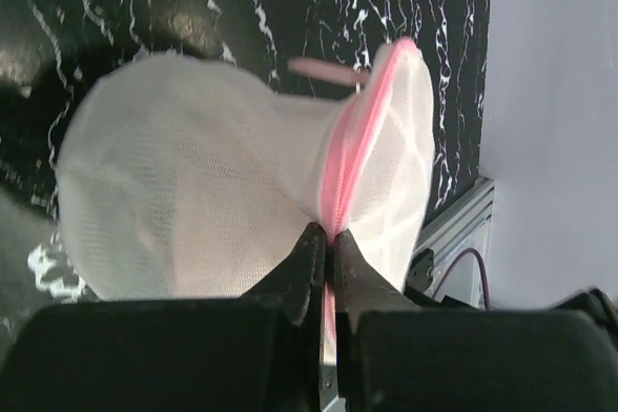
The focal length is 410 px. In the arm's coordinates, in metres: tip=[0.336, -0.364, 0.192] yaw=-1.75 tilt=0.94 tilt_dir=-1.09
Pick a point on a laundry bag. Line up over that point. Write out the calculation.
Laundry bag: at (194, 173)
Going straight down, the gripper lands at: (300, 217)
Offset right in the picture ≈ -0.016 m
Offset up in the picture ≈ 0.010 m
Picture right, in the arm's axes = (cos(yaw), sin(yaw)) = (cos(-1.75), sin(-1.75)) = (-0.178, -0.984)
Picture up, in the arm's axes = (-sin(yaw), cos(yaw)) = (0.984, -0.178)
Move = offset right × picture right + offset up × picture up = -0.016 × (-0.178, -0.984) + 0.010 × (0.984, -0.178) = (0.013, 0.014) m
Target = tip + move = (0.336, -0.364) + (0.013, 0.014) = (0.349, -0.350) m
Length of the move = √(0.013² + 0.014²) = 0.019 m
Lined up to begin with (within 0.02 m)? 0.019 < 0.02, so yes
